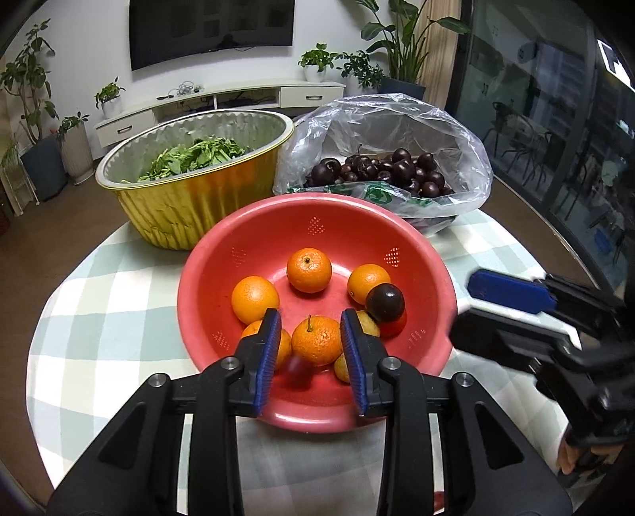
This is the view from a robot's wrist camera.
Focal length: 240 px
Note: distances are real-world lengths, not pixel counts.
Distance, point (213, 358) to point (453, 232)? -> Approx. 32.4 cm.
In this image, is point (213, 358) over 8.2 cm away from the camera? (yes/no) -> Yes.
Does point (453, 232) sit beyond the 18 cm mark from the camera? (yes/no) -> Yes.
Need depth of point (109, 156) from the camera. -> Approx. 21.2 cm.
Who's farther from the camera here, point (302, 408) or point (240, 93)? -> Point (240, 93).
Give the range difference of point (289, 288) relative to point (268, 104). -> Approx. -147.3 cm.
